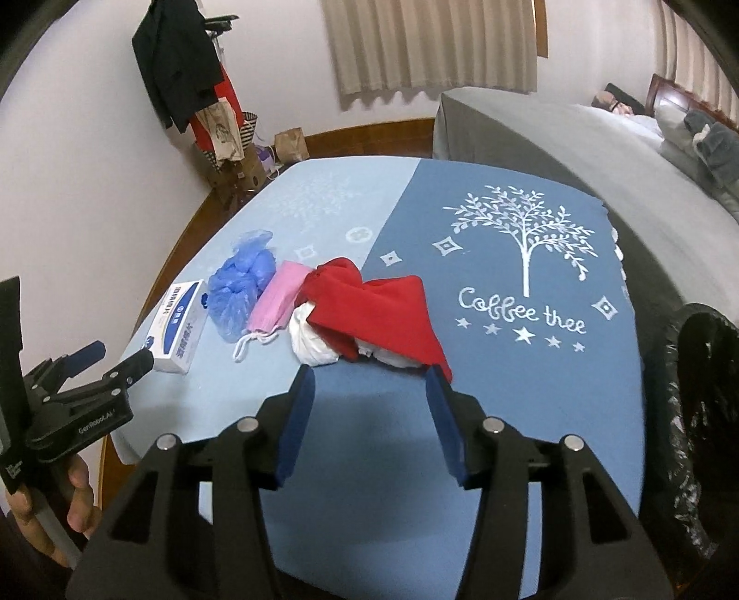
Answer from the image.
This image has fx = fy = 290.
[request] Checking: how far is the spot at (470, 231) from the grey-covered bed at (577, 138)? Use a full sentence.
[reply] The distance separating the spot at (470, 231) and the grey-covered bed at (577, 138) is roughly 0.869 m.
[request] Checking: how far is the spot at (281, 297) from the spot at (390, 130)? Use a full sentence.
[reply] The distance separating the spot at (281, 297) and the spot at (390, 130) is roughly 2.069 m.
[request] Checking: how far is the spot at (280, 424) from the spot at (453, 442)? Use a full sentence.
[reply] The distance separating the spot at (280, 424) and the spot at (453, 442) is roughly 0.053 m.
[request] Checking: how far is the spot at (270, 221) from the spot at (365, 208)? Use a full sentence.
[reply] The distance separating the spot at (270, 221) and the spot at (365, 208) is roughly 0.142 m.
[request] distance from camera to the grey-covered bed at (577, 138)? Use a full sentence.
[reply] The estimated depth of the grey-covered bed at (577, 138) from the camera is 0.674 m.
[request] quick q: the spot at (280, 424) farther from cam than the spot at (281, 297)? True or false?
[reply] False
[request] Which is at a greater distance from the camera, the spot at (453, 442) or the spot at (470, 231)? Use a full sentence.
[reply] Looking at the spot at (453, 442) and the spot at (470, 231), the one further back is the spot at (470, 231).
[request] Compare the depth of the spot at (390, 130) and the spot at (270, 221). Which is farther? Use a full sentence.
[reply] Out of the spot at (390, 130) and the spot at (270, 221), the one further from the camera is the spot at (390, 130).
